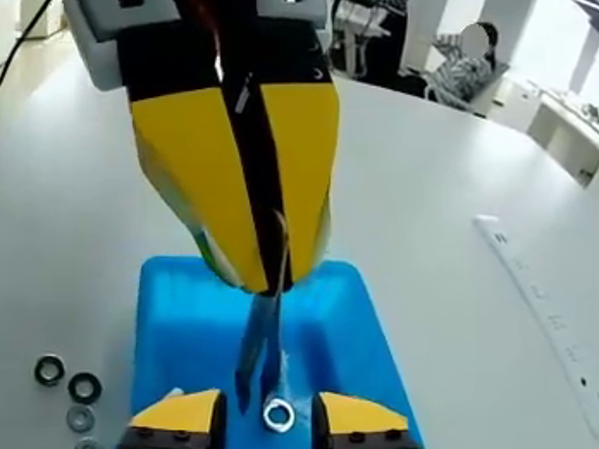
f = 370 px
<question>I wonder if the washer seen at (279, 413) is further away from the camera than the point at (104, 291). True or false?</question>
<answer>false</answer>
<question>Quick one: depth of the container seen at (171, 329), in cm? Tell me briefly.</question>
<answer>Around 19.9 cm.</answer>
<question>Would the point at (470, 95) be farther from the viewpoint than the point at (190, 422)? True or false?</question>
<answer>true</answer>
